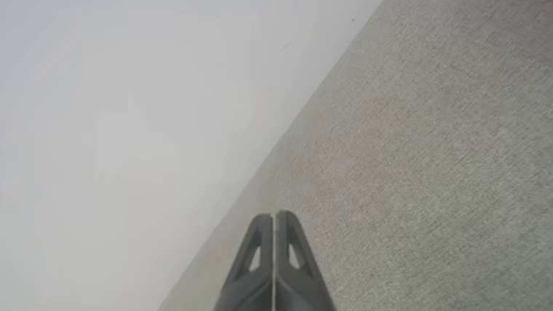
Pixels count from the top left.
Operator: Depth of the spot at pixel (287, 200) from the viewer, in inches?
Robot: 12.8 in.
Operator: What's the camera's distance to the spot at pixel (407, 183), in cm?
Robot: 21.1 cm.
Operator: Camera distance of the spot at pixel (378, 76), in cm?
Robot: 29.8 cm.
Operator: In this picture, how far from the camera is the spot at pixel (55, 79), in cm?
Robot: 53.9 cm.
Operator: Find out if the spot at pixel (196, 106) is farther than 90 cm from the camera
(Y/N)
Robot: N.
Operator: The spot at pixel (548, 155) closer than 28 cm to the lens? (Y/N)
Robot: Y.
